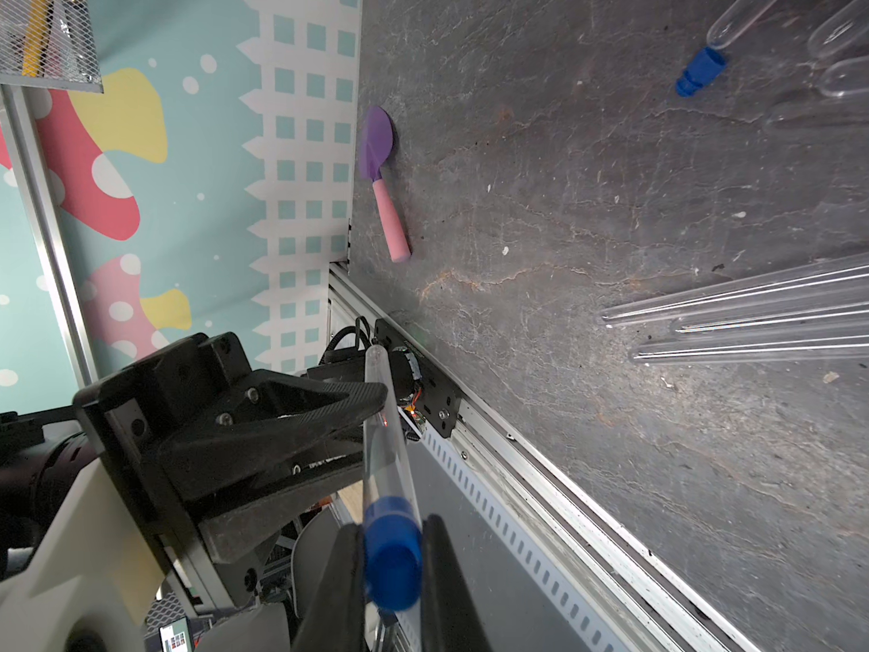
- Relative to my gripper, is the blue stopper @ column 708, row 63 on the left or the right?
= right
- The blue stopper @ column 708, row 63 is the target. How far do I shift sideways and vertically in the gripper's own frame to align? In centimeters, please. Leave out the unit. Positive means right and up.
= 17.3, 11.7
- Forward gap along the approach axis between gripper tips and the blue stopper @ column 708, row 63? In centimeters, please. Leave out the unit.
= 18.8
